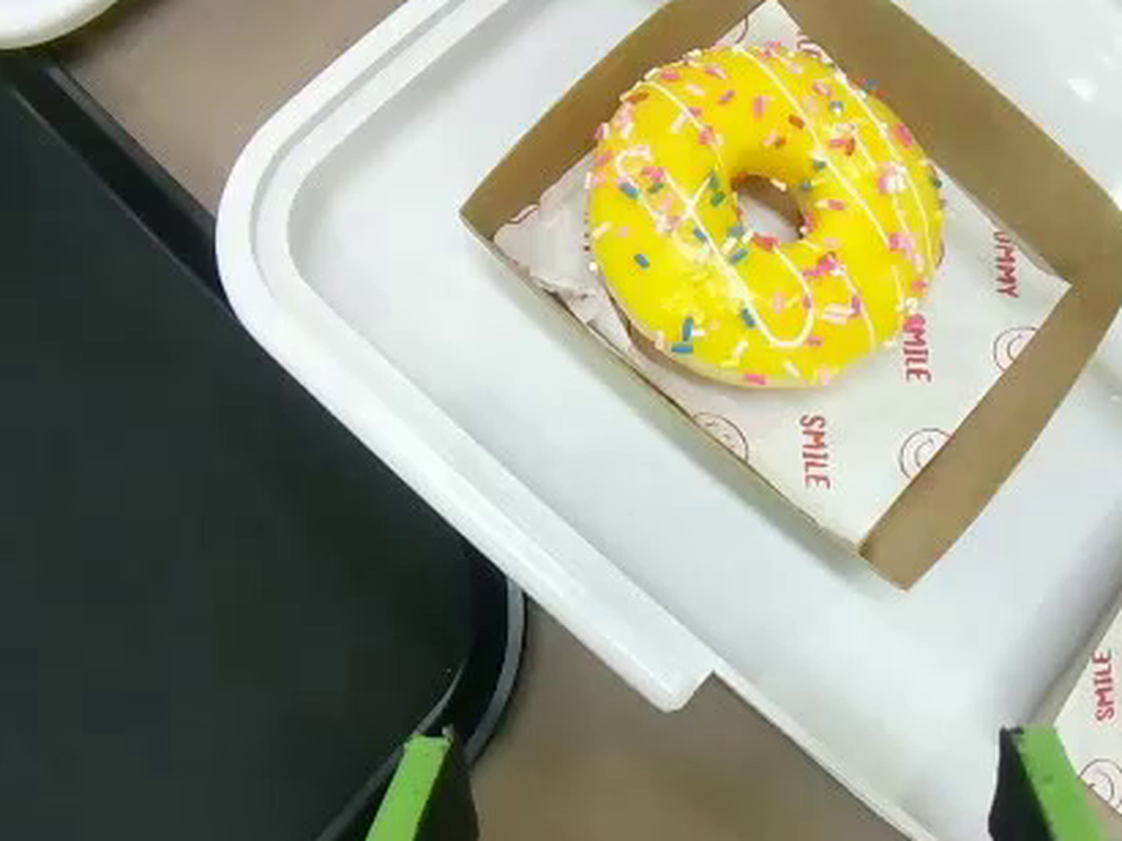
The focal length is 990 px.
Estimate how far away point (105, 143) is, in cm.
24.3
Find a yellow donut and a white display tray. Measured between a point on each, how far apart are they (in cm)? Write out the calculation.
Yellow donut: at (763, 312), depth ≈ 23.3 cm
White display tray: at (689, 580), depth ≈ 25.0 cm
Difference across the image ≈ 6.8 cm
Depth difference = 25.0 - 23.3 = 1.7 cm
Distance = √(difference across the image² + depth difference²) = √(6.8² + 1.7²) = 7.0 cm
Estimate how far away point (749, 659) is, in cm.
24.8
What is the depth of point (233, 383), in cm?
24.5
